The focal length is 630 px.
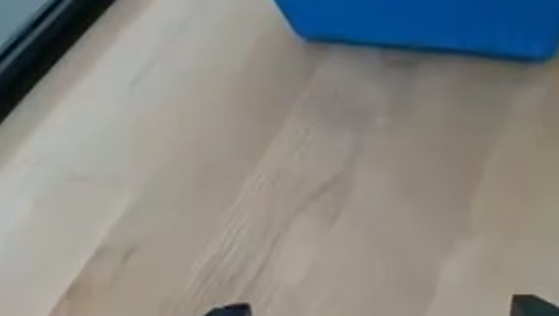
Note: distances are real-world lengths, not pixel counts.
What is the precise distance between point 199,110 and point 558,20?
0.17 meters

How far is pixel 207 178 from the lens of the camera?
284mm

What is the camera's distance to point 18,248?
288mm

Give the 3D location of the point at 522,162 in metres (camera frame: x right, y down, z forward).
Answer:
(0.095, 0.002, 0.241)

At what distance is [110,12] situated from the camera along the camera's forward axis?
40.2 cm

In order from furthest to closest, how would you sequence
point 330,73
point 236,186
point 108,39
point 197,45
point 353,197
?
1. point 108,39
2. point 197,45
3. point 330,73
4. point 236,186
5. point 353,197

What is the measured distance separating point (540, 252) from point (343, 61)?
13.8 centimetres

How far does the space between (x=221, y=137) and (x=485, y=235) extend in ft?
0.43

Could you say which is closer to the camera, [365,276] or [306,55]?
[365,276]

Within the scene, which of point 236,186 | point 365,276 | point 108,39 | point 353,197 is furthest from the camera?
point 108,39

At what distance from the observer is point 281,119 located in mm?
296

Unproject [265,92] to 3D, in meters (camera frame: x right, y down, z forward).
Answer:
(-0.006, -0.031, 0.312)

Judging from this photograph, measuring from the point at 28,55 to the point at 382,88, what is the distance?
0.21m

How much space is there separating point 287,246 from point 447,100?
9.6 centimetres

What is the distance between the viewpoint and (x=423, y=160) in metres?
0.26

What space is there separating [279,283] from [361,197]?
0.05 m

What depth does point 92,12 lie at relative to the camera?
398 mm

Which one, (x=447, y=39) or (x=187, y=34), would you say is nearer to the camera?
(x=447, y=39)

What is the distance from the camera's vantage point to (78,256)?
275 mm

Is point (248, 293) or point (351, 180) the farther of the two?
point (351, 180)

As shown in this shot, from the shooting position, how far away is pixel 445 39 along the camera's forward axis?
0.933 feet

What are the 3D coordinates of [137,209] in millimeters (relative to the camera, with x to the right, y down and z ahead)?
(-62, 23, 283)

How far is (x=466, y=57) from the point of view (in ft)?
0.95
